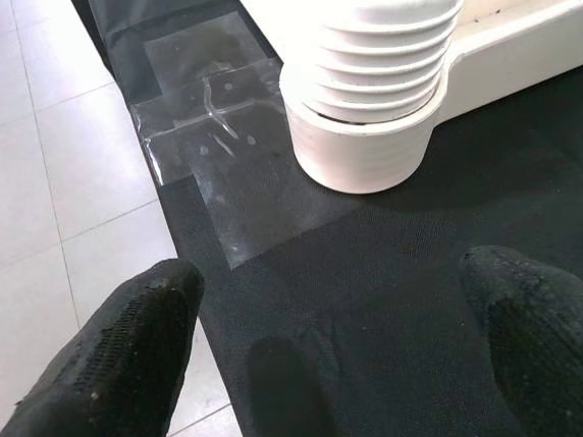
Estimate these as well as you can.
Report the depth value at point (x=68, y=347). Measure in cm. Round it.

About 7 cm.

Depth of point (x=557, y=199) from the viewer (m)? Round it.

Close to 0.17 m.

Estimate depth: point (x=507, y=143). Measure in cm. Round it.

19 cm or so.

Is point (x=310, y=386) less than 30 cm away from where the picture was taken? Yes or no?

Yes

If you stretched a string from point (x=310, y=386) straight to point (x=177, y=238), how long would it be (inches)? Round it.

I'd say 3 in.

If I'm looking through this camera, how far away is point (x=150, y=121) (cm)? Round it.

Roughly 22 cm.

